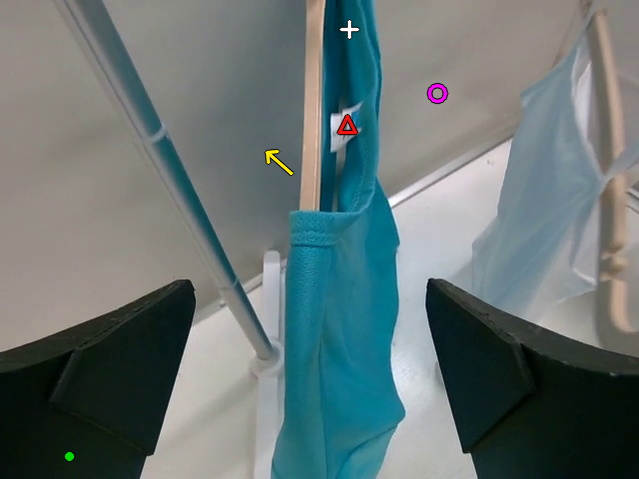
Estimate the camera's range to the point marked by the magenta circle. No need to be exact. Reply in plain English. Maybe 65 centimetres.
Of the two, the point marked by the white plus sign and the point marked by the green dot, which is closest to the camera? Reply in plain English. The point marked by the green dot, it seems.
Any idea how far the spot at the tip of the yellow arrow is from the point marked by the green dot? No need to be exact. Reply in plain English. That's roughly 48 centimetres.
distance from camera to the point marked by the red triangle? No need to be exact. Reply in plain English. The camera is 21 centimetres from the point marked by the red triangle.
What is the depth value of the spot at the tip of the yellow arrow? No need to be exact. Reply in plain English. About 53 centimetres.
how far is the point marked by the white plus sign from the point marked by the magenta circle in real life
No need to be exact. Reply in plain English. Around 48 centimetres.
